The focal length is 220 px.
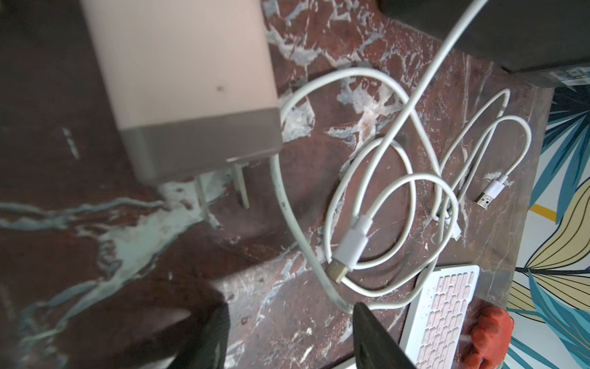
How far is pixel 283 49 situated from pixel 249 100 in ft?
0.148

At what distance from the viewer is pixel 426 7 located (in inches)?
4.24

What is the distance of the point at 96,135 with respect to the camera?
0.208 ft

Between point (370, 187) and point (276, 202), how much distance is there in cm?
6.7

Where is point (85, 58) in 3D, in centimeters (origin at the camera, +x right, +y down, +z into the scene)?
(-5.7, -3.2, 6.0)

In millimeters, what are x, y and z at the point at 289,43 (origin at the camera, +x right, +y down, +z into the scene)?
(-2, -55, 93)

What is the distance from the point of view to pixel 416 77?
0.490 ft

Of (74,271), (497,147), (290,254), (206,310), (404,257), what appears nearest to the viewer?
(74,271)

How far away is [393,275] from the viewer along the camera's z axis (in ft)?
0.578

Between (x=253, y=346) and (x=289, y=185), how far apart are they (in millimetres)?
76

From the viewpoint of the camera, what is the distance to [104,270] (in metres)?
0.070

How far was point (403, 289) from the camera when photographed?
0.621ft

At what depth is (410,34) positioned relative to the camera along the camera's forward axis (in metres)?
0.138

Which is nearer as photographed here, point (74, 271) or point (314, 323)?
point (74, 271)

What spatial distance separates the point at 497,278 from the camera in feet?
1.201

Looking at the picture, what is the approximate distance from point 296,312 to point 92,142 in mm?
113

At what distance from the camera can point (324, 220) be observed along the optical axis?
122 mm

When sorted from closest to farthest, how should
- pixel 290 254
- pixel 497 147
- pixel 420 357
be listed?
pixel 290 254 → pixel 420 357 → pixel 497 147

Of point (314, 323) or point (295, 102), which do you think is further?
point (314, 323)

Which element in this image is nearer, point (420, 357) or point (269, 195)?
point (269, 195)

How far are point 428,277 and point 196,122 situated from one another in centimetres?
21.8

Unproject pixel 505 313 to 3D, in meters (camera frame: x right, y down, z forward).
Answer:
(0.348, 0.199, 0.380)

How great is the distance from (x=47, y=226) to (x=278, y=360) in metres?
0.115
